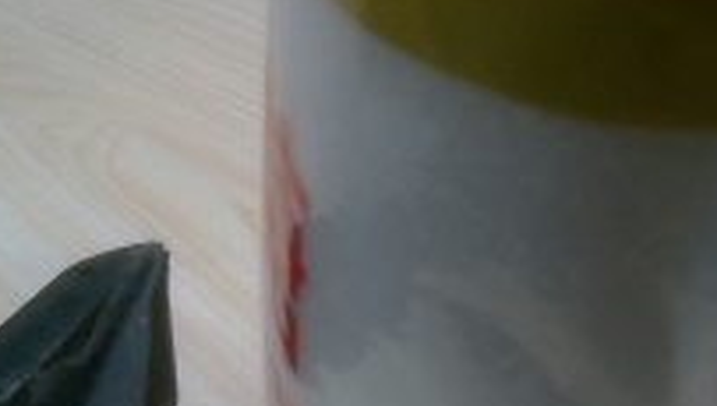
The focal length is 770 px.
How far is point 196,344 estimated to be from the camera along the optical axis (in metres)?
0.205

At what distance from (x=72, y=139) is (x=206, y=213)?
3.13 inches

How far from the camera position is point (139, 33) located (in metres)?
0.386

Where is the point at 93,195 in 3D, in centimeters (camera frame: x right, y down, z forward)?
(-9.0, -0.2, 26.7)

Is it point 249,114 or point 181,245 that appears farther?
point 249,114

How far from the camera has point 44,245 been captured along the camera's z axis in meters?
0.245

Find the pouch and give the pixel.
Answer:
(563, 248)

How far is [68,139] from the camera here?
301 mm

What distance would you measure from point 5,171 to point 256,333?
5.26 inches

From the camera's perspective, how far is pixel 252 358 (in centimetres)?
20.0

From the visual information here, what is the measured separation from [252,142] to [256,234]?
0.193 ft

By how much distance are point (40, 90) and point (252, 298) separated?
6.98 inches

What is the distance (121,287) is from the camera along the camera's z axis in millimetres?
82

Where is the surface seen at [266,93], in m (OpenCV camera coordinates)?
(-0.038, -0.046, 0.326)

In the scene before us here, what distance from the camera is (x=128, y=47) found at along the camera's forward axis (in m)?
0.371

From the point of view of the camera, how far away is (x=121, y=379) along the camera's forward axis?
0.250 feet
